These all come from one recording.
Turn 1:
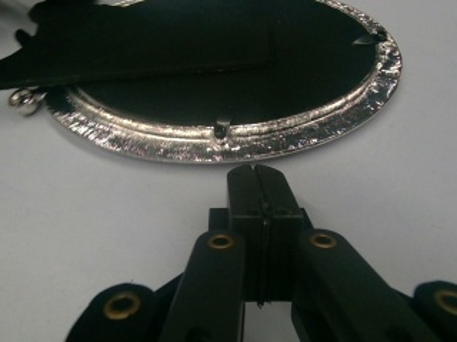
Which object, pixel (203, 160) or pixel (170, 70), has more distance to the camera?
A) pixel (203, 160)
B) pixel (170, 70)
B) pixel (170, 70)
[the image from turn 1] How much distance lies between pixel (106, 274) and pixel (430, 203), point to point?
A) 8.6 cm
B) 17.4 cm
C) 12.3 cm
C) 12.3 cm
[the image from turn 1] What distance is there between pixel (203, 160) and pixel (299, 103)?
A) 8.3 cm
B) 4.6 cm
B) 4.6 cm
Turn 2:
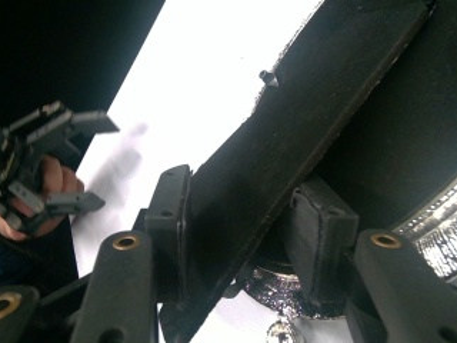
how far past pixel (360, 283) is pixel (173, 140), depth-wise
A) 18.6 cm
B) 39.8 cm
A) 18.6 cm
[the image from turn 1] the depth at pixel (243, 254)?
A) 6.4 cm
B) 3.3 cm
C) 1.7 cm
A) 6.4 cm
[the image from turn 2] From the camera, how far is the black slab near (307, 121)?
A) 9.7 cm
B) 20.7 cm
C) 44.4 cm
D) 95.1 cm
A) 9.7 cm
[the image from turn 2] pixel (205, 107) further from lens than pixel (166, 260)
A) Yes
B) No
A) Yes
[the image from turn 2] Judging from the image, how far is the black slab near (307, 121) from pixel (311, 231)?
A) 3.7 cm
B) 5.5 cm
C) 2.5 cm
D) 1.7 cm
A) 3.7 cm
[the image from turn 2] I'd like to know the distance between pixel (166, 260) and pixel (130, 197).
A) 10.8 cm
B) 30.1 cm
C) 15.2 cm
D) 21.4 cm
D) 21.4 cm
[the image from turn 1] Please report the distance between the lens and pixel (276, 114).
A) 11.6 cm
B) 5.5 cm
A) 11.6 cm
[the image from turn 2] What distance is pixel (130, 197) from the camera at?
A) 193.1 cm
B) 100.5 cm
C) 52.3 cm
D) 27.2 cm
D) 27.2 cm
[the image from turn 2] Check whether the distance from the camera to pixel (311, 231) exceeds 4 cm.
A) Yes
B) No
A) Yes
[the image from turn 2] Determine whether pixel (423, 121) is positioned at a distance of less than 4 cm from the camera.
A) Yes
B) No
B) No
